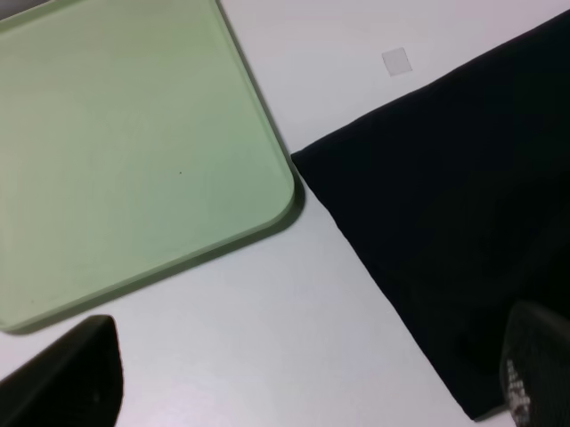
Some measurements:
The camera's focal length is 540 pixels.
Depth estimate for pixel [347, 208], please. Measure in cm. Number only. 40.3
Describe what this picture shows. A pale green tray and a black cloth lie on a white surface, with dark gripper fingers at the bottom corners.
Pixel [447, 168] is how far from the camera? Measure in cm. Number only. 40.8
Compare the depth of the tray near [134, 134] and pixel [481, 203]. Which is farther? tray near [134, 134]
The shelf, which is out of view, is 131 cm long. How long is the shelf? The shelf is 131 cm long.
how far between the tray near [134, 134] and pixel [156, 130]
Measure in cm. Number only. 2.0
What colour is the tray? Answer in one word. Green
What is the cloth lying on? A white surface
